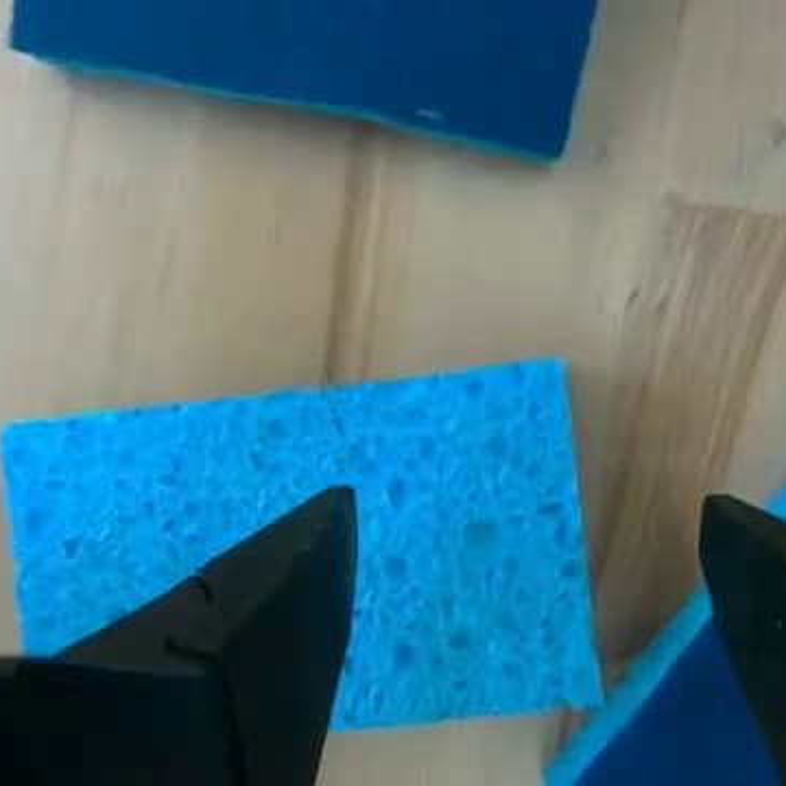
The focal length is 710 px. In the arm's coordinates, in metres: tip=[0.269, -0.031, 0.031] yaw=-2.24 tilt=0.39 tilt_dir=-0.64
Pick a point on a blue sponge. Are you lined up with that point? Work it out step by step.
Blue sponge: pixel (149, 483)
Where the gripper would land: (534, 517)
Error right in the image: about -0.066 m
Error up in the image: about 0.006 m
Image right, in the arm's axes = (cos(yaw), sin(yaw)) = (cos(-2.24), sin(-2.24)) = (-0.620, -0.784)
Image up, in the arm's axes = (-sin(yaw), cos(yaw)) = (0.784, -0.620)
Move = error right * image right + error up * image up = -0.066 * (-0.620, -0.784) + 0.006 * (0.784, -0.620) = (0.046, 0.048) m
Target = tip + move = (0.269, -0.031) + (0.046, 0.048) = (0.315, 0.017) m
Length of the move = sqrt(0.046^2 + 0.048^2) = 0.066 m
Lined up (within 0.02 m)? 0.066 >= 0.02, so no
